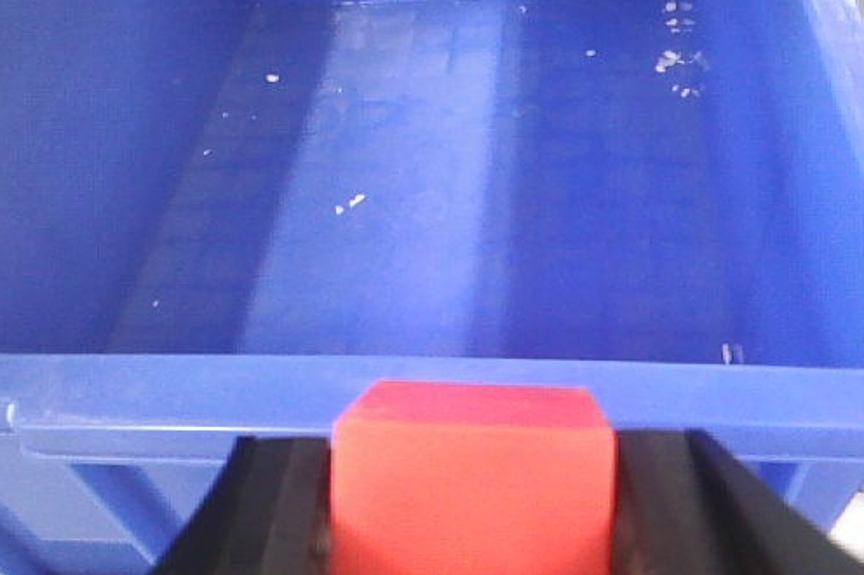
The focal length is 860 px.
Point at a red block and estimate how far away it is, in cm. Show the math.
Pixel: (471, 500)
Edges: (332, 538), (608, 548)
Size in pixels = sqrt((608 - 332)^2 + (548 - 538)^2) = 276 px
Real size ≈ 3.1 cm
Distance from the camera = focal length * real size / size in pixels = 860 * 3.1 / 276 = 9.7 cm
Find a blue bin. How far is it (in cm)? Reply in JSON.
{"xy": [272, 140], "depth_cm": 54.6}
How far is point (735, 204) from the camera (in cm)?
42.9
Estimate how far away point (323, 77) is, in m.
0.589
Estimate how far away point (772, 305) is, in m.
0.351
